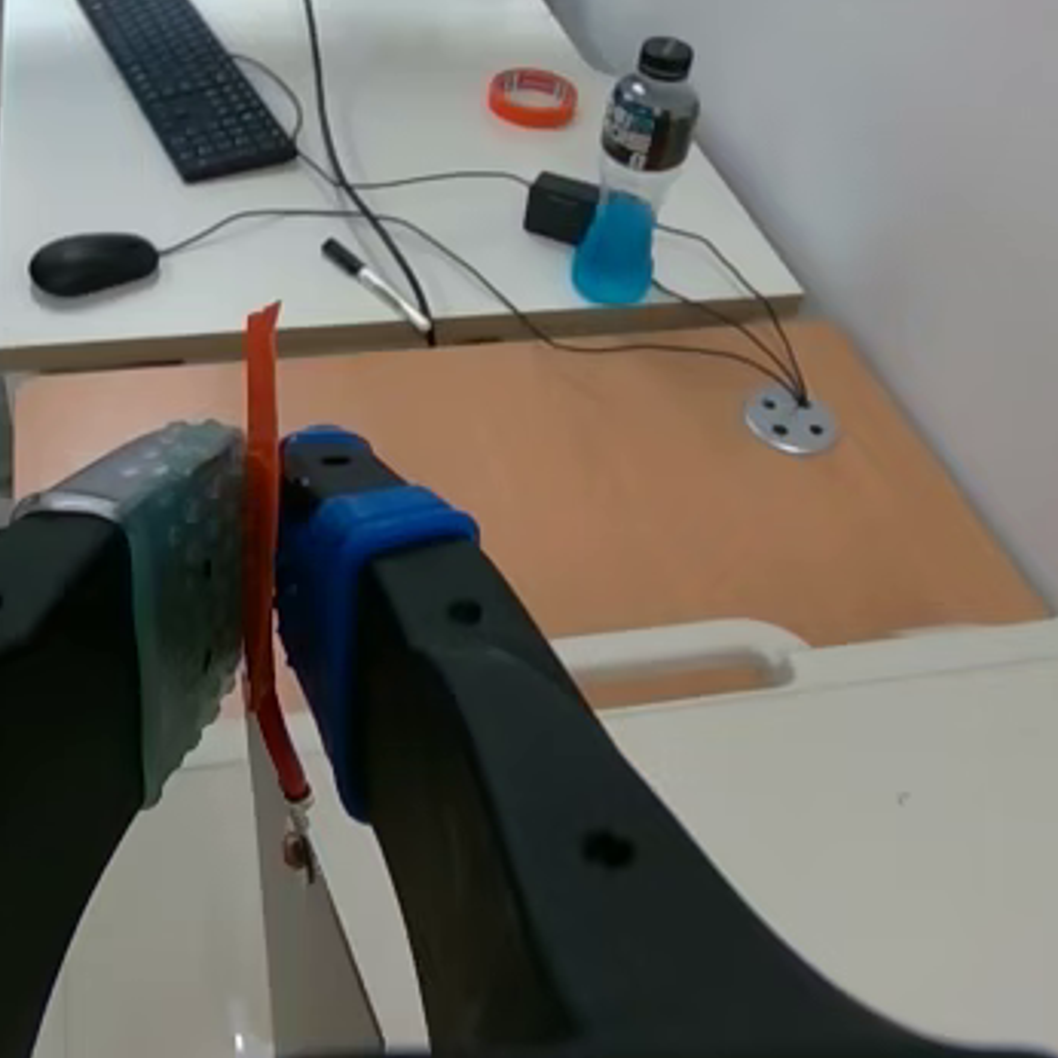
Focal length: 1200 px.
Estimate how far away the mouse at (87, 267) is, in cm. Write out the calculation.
Real span ≈ 9.9 cm
Edges: (32, 267), (157, 267)
Span in pixels = 157 - 32 = 125 px
Depth = focal length × real span / span in pixels = 1200 × 9.9 / 125 = 95.0 cm
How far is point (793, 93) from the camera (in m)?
1.056
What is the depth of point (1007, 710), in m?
0.497
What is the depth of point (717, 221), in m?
1.100
